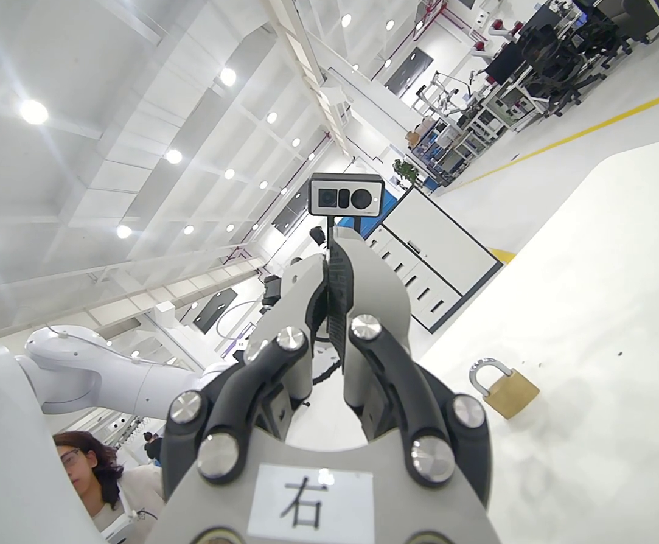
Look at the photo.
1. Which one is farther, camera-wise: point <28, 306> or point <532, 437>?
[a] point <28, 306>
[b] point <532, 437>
a
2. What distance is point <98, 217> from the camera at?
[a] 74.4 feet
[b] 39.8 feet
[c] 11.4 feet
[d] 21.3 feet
c
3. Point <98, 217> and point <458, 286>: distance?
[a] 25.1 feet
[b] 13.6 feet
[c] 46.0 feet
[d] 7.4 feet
b
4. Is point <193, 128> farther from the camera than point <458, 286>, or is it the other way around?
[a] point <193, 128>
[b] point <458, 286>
a
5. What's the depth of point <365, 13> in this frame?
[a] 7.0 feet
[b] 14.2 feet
b
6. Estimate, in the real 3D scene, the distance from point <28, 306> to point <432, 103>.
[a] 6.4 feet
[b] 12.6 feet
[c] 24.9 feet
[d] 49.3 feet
c
